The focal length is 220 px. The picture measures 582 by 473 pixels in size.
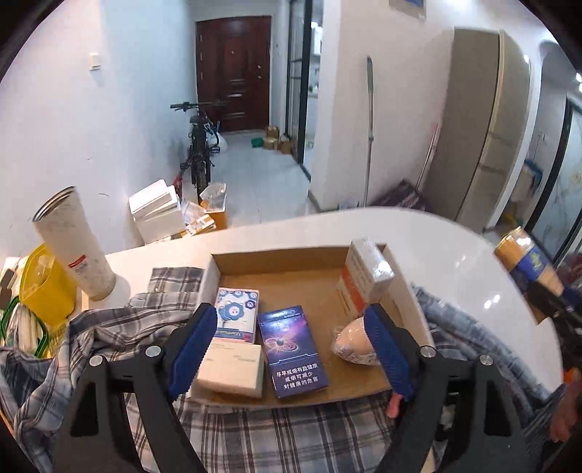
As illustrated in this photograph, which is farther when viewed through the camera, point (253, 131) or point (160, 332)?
point (253, 131)

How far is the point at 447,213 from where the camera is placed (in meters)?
1.456

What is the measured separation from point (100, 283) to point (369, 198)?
1707 millimetres

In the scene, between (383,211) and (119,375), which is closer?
(119,375)

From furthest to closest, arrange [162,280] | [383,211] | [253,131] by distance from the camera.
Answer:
[253,131] > [383,211] > [162,280]

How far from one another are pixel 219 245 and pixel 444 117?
73.66 inches

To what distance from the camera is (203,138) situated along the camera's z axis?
6.406 feet

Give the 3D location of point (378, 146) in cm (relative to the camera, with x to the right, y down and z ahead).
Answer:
(60.5, -68.3, 134.8)

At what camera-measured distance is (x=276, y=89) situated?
274.6 centimetres

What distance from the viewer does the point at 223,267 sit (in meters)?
0.292

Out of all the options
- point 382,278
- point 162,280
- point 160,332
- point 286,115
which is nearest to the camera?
point 382,278

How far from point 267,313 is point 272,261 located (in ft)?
0.255

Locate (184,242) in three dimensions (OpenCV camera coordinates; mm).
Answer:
(-186, -5, 360)

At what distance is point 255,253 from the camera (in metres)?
0.284

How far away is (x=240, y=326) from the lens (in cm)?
22.2

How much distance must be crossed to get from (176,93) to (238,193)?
149.4 centimetres

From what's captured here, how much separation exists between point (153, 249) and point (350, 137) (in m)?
1.328

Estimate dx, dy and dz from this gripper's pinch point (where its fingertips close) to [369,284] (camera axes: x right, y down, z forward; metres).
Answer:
(0.073, 0.001, 0.068)

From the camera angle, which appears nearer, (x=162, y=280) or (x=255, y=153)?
(x=162, y=280)

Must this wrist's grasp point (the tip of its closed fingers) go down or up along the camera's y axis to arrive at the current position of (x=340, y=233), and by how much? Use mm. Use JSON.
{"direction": "up", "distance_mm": 57}

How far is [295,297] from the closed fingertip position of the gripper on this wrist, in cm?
15.0

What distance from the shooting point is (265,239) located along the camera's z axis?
1.228ft

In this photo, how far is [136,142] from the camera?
3.611 feet

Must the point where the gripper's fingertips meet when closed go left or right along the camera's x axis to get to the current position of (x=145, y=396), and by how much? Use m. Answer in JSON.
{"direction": "left", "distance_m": 0.044}

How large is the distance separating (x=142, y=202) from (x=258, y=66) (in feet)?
10.625

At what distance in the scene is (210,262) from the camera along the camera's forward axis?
0.871ft

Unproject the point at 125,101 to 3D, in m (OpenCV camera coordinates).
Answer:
(-0.999, -0.871, 0.849)
